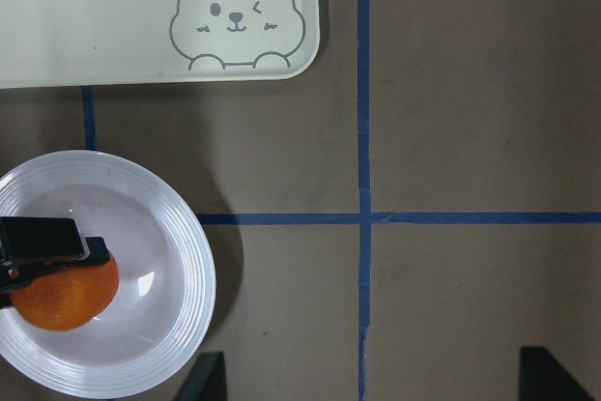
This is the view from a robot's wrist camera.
Operator: Give the straight-line distance between the orange and the tool tip. Report lengths in inches. Tell me briefly.
Robot: roughly 11.1 inches
Operator: How far is the round plate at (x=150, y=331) displaced sideways from the gripper fingers? Report lengths in inches. Tell me briefly.
Robot: Just about 7.1 inches left.
Operator: How far must I push the gripper forward so the fingertips line up with the round plate? Report lengths in inches. Tell me briefly.
Robot: I'd say 10.6 inches.
